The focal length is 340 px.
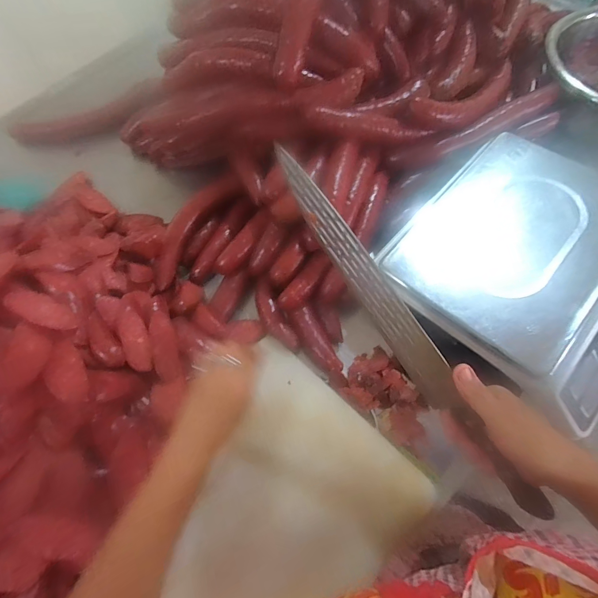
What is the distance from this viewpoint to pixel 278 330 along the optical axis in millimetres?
489

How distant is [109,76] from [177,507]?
108.9 centimetres

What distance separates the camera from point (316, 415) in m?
0.444

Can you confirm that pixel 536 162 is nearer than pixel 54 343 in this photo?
No

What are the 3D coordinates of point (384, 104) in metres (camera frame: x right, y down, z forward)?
(0.127, -0.289, 0.501)

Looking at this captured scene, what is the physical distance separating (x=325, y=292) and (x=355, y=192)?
0.148m

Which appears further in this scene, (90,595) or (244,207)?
(244,207)

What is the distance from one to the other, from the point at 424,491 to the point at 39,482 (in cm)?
42.7

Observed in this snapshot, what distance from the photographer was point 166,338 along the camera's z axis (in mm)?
446

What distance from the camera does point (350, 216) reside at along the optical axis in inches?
18.36

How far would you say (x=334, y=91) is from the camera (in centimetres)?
46.3

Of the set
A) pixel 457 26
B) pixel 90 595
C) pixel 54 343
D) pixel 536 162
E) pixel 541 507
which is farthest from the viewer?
pixel 457 26

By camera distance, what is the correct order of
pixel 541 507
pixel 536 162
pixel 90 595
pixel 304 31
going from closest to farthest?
pixel 90 595
pixel 541 507
pixel 304 31
pixel 536 162

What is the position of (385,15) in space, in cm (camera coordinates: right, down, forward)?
(12.4, -40.6, 48.4)

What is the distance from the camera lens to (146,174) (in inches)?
26.85

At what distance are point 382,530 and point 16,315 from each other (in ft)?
1.550

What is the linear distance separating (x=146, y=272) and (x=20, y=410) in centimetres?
22.4

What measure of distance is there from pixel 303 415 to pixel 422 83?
523 millimetres

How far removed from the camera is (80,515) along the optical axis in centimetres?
36.8

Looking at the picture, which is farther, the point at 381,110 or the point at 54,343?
the point at 381,110

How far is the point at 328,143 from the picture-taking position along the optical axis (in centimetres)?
49.8

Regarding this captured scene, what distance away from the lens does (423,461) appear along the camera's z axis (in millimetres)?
434

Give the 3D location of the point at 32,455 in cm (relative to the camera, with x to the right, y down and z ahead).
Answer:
(-28.2, 16.6, 35.8)
